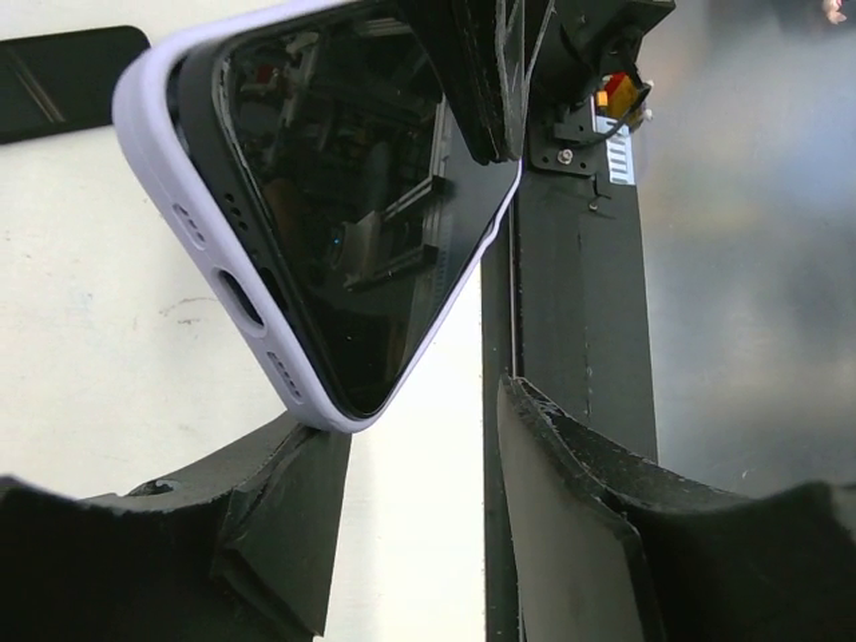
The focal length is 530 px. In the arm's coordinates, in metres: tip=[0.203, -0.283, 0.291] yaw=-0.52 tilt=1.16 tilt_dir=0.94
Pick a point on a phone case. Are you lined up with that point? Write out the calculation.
Phone case: pixel (150, 143)
Going straight down, the gripper lands at: (352, 441)
Offset right in the image ≈ -0.056 m
Offset up in the image ≈ 0.020 m
Image right, in the arm's axes = (cos(yaw), sin(yaw)) = (cos(-0.52), sin(-0.52)) = (0.868, -0.497)
Image up, in the arm's axes = (-sin(yaw), cos(yaw)) = (0.497, 0.868)
Move = offset right × image right + offset up × image up = -0.056 × (0.868, -0.497) + 0.020 × (0.497, 0.868) = (-0.039, 0.045) m
New position = tip + move = (0.203, -0.283) + (-0.039, 0.045) = (0.164, -0.238) m
Distance to move = √((-0.039)² + 0.045²) = 0.060 m
Lined up (within 0.02 m)? 0.060 ≥ 0.02, so no
